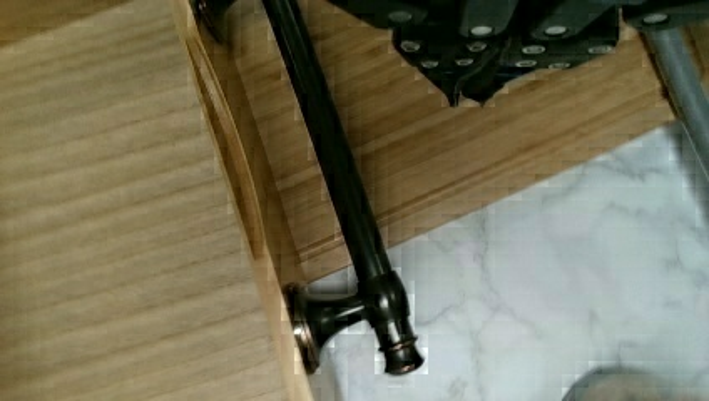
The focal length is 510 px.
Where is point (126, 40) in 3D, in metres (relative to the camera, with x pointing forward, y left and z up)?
(0.397, 0.181, 0.118)

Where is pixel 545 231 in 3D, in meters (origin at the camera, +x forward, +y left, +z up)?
(0.374, -0.133, -0.026)

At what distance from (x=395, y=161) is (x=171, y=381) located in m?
0.23

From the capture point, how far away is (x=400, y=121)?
383mm

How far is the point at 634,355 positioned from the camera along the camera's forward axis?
0.36 meters

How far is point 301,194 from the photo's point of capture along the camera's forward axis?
0.38 m

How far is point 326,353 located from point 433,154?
6.41 inches

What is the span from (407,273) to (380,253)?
0.07 m

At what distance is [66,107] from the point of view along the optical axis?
0.39 meters

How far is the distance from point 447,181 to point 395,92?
0.252 feet

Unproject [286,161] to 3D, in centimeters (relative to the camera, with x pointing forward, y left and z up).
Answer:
(38.4, 5.6, 2.5)

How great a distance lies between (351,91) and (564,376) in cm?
25.4

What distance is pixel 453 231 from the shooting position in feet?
1.23

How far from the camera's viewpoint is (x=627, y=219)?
0.37 metres

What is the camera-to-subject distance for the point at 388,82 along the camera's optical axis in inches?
15.24

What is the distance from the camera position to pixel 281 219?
1.169ft

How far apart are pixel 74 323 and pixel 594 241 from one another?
380 mm

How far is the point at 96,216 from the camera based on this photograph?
38.2cm
